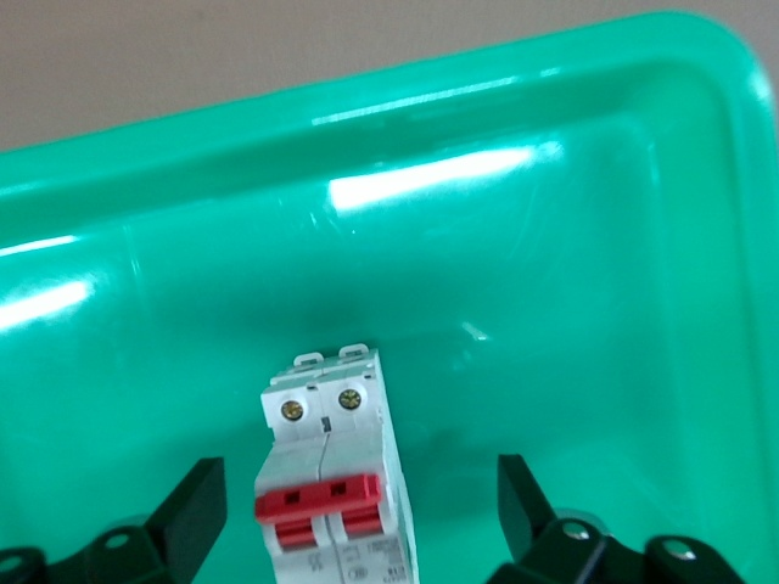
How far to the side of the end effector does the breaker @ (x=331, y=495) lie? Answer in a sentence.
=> I'd say 5mm to the left.
